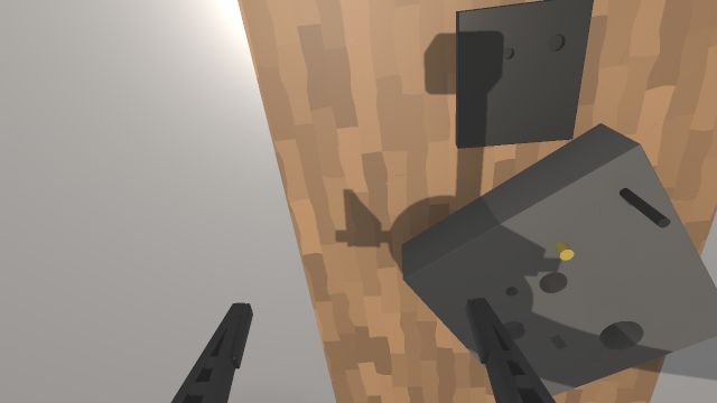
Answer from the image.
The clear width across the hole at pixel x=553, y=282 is 0.016 m.
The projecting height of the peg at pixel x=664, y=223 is 0.031 m.
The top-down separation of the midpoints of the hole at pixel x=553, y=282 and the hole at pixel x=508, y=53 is 0.131 m.
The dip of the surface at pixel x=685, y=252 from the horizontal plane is 0 deg.
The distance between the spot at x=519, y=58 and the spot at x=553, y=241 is 0.102 m.
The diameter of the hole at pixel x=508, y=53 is 0.006 m.
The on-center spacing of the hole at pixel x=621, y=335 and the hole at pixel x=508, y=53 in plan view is 0.188 m.
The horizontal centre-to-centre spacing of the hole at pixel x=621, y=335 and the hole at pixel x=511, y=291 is 0.080 m.
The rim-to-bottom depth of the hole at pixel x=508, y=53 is 0.005 m.
